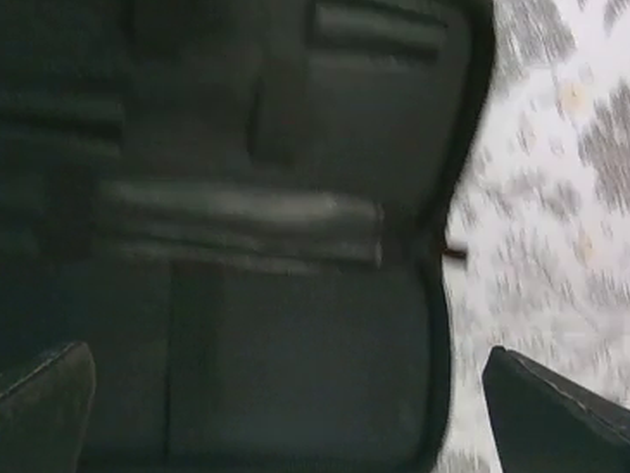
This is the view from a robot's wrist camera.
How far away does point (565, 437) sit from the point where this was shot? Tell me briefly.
I'd say 4.2 inches.
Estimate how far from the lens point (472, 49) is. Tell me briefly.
The camera is 11.2 inches from point (472, 49).
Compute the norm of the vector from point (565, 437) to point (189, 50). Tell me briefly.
~7.8 inches
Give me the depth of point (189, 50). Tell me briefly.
Somewhere near 10.0 inches.
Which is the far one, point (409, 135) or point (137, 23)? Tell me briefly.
Point (409, 135) lies farther out.
